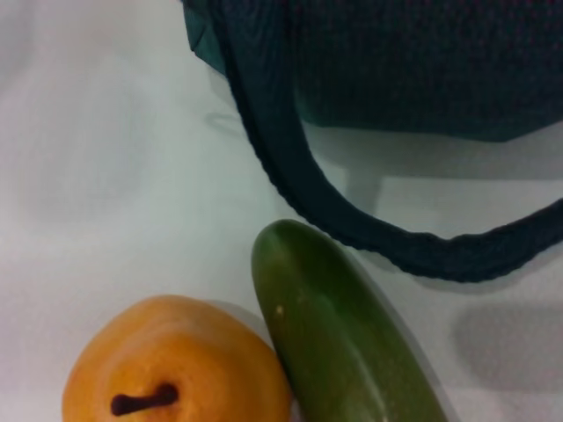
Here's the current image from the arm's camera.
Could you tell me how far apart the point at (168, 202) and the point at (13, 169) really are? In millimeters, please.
Just about 80 millimeters.
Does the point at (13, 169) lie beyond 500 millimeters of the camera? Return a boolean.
false
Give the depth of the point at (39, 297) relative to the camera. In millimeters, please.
Estimated at 240 millimeters.
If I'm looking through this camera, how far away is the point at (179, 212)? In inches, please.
Looks like 10.0 inches.
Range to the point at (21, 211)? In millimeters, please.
It's 257 millimeters away.
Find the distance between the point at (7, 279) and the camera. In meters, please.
0.244 meters.
